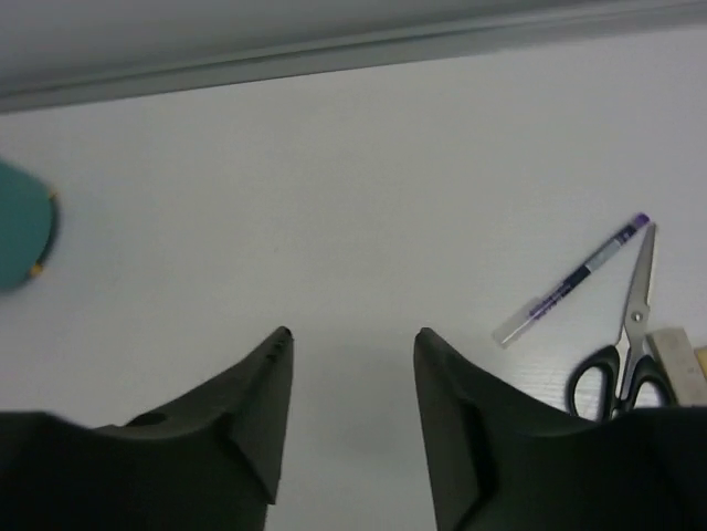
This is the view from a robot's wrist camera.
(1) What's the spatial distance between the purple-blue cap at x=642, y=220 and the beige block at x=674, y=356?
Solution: Around 0.099m, point to point.
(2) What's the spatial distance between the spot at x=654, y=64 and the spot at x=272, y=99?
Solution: Around 0.338m, point to point.
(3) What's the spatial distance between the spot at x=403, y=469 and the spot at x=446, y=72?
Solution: Around 0.338m, point to point.
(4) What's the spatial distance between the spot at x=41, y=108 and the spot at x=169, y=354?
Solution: Around 0.400m, point to point.
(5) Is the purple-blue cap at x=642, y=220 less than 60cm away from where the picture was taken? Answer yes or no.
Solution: Yes
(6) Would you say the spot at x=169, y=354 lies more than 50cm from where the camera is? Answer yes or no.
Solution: No
